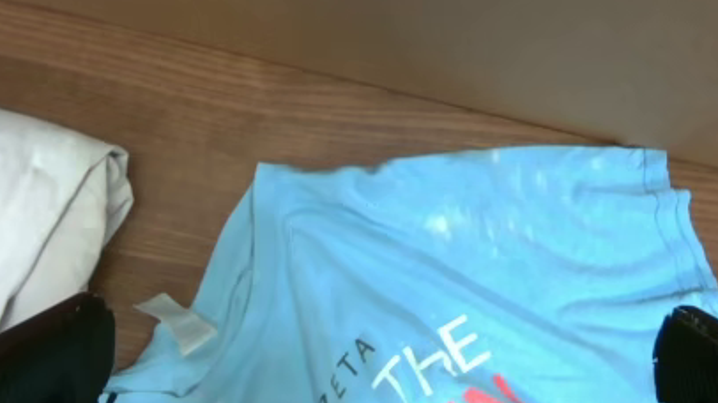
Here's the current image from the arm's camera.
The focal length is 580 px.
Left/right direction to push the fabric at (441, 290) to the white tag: left.
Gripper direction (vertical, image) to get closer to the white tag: down.
